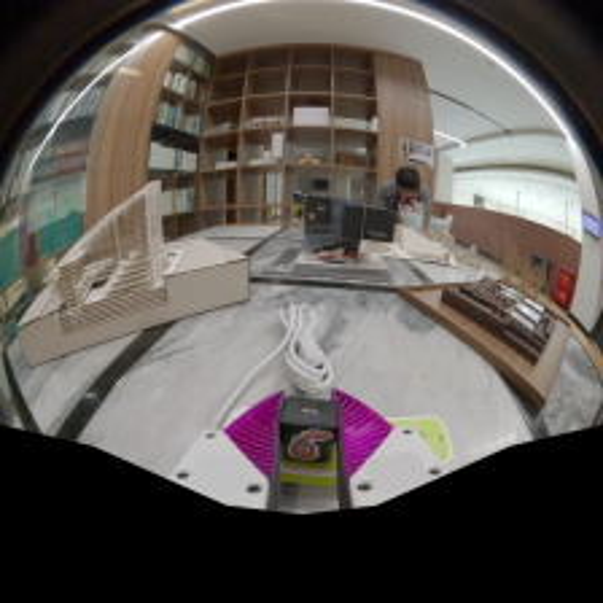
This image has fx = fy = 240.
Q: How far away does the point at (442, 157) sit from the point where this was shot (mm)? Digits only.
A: 5151
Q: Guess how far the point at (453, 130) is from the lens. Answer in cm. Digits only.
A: 377.4
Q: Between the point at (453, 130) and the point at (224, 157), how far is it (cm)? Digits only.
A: 562.8
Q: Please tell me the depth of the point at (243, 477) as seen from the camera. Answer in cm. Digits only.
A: 6.6
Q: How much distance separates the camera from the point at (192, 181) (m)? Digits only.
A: 2.503
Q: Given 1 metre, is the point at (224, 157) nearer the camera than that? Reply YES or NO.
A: NO
